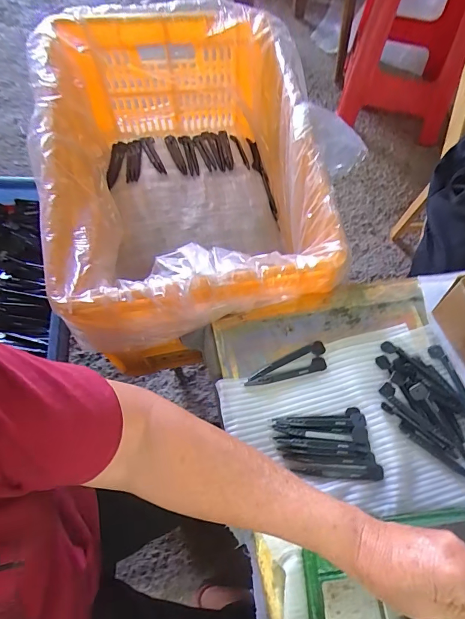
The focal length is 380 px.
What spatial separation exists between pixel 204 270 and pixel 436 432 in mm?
315

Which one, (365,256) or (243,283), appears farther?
(365,256)

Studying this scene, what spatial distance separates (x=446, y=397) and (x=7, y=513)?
40.9 cm

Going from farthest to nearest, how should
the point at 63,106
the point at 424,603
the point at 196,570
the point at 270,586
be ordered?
the point at 196,570, the point at 63,106, the point at 270,586, the point at 424,603

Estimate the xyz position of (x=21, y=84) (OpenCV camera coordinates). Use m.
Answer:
(-0.591, -0.624, 1.278)

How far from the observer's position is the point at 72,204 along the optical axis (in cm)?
51.3

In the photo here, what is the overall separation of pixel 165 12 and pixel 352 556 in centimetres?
73.7

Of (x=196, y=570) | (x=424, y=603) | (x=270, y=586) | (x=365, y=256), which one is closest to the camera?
(x=424, y=603)

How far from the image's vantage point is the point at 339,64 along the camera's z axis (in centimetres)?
136.9

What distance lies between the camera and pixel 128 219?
0.691 m

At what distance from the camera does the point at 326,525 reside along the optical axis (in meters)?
0.258

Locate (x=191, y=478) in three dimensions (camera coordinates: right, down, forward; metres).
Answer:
(-0.029, 0.123, 0.266)

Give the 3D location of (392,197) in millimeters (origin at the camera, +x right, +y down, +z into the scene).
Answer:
(508, -344, 1228)

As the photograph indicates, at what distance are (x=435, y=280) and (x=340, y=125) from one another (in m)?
0.326

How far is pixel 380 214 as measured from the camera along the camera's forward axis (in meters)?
1.214

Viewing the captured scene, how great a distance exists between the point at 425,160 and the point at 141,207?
979mm

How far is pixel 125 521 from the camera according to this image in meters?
0.452

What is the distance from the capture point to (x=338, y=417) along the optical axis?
1.282 feet

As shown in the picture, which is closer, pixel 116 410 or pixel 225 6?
pixel 116 410

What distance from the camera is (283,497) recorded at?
0.877 ft

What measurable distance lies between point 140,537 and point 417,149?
4.418 ft

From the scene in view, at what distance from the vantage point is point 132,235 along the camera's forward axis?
0.689 meters
